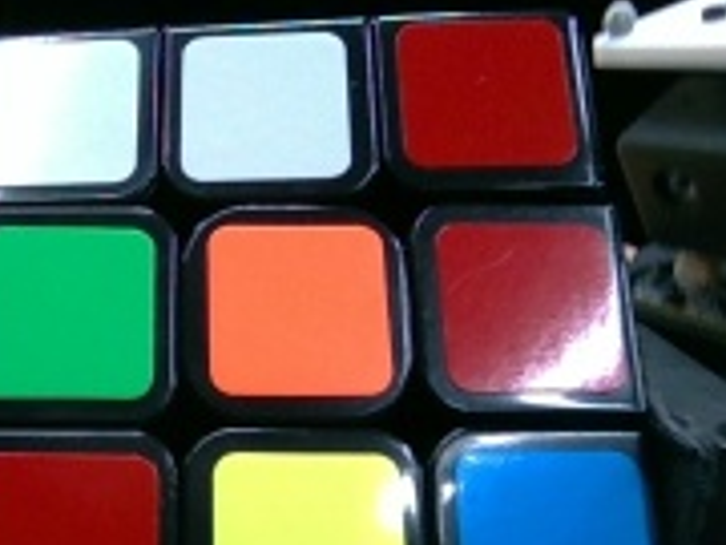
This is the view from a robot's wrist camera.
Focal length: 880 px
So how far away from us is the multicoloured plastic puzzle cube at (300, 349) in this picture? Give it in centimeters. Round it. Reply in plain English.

Looking through the camera, the multicoloured plastic puzzle cube at (300, 349) is about 8 cm away.

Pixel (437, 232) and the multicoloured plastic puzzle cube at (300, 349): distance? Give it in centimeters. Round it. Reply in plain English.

The distance separating pixel (437, 232) and the multicoloured plastic puzzle cube at (300, 349) is roughly 2 cm.

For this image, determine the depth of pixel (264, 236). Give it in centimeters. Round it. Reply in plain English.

Measured from the camera, pixel (264, 236) is 8 cm away.

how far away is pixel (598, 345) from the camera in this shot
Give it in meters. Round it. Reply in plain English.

The estimated depth of pixel (598, 345) from the camera is 0.09 m.

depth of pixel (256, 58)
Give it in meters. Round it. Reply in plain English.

From where the picture was taken, pixel (256, 58) is about 0.09 m away.

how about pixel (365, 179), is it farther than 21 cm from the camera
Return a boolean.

false

